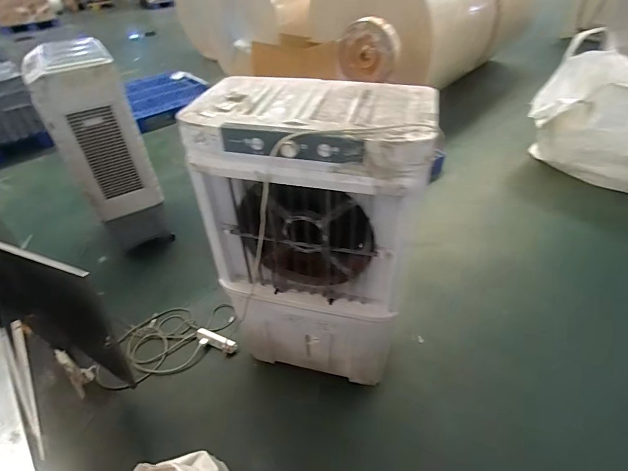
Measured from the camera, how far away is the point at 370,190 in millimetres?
907

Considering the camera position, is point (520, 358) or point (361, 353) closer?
point (361, 353)

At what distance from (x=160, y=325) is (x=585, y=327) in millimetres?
2015

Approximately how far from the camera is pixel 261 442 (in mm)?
1664

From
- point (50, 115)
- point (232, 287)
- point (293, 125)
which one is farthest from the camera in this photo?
point (50, 115)

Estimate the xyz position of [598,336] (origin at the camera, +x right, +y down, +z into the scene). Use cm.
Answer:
(118.8, 42.3, 148.9)

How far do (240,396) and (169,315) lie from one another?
598 mm

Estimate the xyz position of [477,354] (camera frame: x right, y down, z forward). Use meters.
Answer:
(0.832, 0.603, 1.811)

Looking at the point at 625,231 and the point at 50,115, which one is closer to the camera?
the point at 625,231

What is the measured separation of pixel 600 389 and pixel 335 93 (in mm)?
1548

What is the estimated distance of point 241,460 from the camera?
1.618 metres

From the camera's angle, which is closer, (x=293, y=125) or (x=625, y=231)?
(x=293, y=125)

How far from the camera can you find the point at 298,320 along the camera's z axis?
142.2 cm

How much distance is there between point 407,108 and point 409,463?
5.555 feet

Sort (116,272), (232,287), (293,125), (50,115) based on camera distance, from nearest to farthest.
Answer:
(293,125)
(232,287)
(50,115)
(116,272)

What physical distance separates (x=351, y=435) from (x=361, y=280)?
972 millimetres

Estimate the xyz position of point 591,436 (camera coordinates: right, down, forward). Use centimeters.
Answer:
(107.9, 78.5, 138.9)

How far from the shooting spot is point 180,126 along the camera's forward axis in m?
0.973

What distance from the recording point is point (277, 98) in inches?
42.41

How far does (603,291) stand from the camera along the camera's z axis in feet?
4.877

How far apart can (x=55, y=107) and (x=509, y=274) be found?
2.312 metres

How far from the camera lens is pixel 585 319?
5.042ft

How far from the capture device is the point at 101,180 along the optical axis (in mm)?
1957
